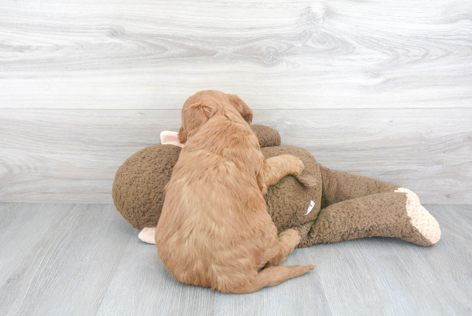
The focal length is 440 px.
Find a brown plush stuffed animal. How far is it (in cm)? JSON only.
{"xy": [286, 199], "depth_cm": 70.2}
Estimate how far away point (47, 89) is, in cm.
83.0
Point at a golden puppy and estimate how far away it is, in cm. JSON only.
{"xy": [224, 201], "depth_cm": 60.1}
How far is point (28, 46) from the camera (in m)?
0.81
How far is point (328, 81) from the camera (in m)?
0.81
